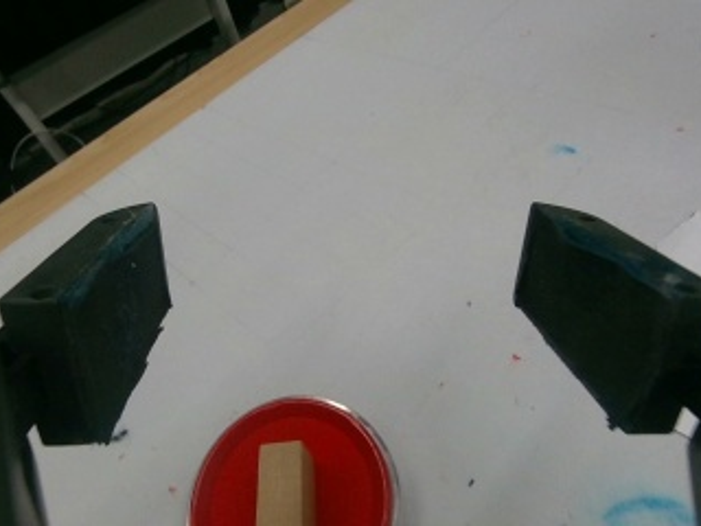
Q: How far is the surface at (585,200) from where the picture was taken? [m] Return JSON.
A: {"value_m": 0.255}
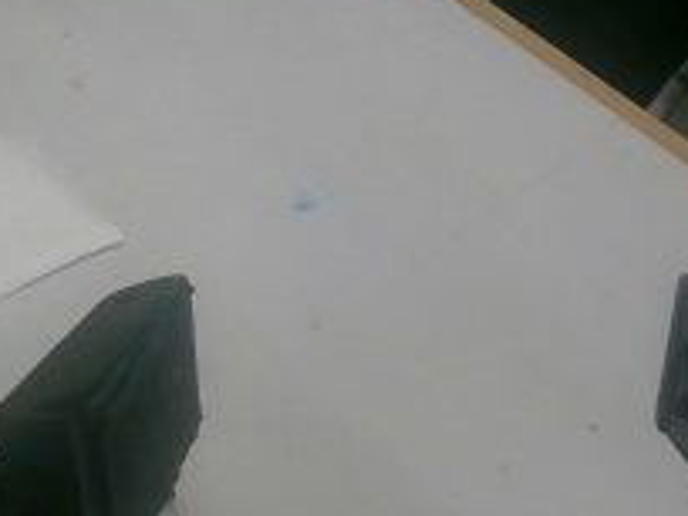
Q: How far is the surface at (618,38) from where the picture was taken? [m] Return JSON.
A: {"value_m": 1.758}
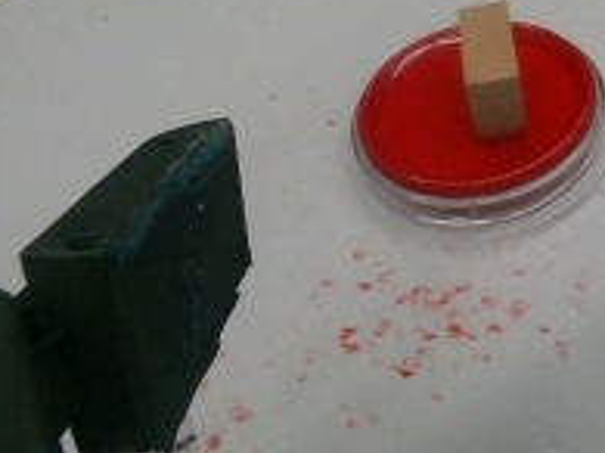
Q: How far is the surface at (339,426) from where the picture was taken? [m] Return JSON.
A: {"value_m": 0.172}
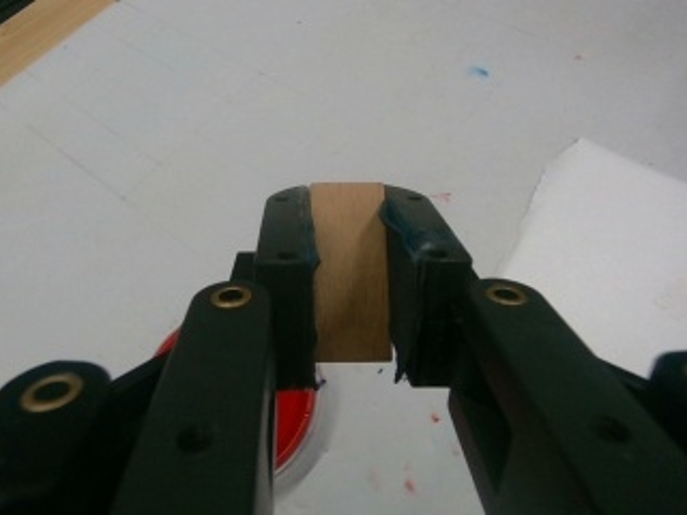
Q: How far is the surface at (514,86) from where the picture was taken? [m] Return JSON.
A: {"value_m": 0.282}
